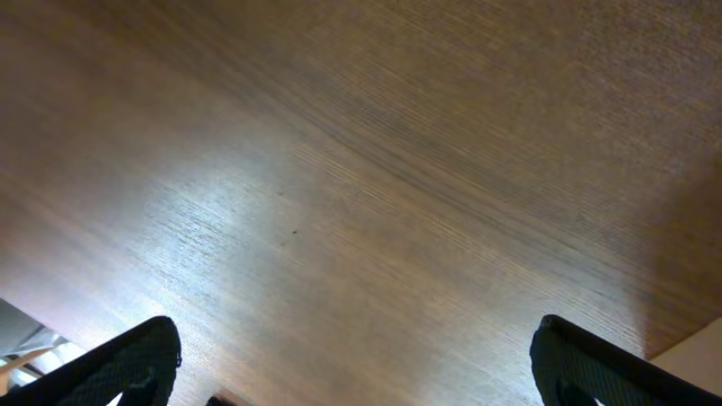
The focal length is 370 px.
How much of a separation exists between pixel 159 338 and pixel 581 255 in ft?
0.810

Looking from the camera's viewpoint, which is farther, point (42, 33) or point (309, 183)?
point (42, 33)

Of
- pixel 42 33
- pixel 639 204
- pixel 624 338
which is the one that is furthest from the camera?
pixel 42 33

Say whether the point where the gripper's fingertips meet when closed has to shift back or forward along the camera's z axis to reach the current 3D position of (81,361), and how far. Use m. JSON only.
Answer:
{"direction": "back", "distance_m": 0.028}

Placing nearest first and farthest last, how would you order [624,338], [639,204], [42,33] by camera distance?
[639,204]
[624,338]
[42,33]

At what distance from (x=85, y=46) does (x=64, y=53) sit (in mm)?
24

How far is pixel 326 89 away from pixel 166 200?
18.3 centimetres

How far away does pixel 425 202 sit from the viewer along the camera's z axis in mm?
258

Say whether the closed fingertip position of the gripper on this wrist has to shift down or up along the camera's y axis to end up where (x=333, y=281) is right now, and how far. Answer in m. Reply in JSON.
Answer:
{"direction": "down", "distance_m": 0.030}

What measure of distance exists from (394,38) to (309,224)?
149 mm

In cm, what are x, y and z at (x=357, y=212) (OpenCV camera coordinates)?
(-0.4, 0.6, 27.6)

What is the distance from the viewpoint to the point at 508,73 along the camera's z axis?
21.7 cm

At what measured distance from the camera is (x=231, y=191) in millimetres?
302

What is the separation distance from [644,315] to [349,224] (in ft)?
0.691

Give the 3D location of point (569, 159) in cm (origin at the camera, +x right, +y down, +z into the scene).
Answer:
(12.7, -2.7, 22.3)

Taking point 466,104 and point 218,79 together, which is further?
point 218,79

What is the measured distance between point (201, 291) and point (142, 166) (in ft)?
0.418

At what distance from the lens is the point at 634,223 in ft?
0.738

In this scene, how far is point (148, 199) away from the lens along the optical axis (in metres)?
0.330

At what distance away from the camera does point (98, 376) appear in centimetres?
6.6

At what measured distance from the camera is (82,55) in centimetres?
29.8

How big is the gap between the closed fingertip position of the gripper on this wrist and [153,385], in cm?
4.9

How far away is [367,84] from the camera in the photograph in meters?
0.242

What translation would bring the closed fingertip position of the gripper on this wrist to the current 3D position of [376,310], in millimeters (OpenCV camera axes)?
(12, 54, 206)

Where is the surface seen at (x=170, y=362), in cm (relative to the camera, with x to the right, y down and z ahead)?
(-4.8, 4.0, 9.2)

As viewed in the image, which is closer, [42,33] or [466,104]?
[466,104]

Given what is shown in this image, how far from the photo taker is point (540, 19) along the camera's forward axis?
204 millimetres
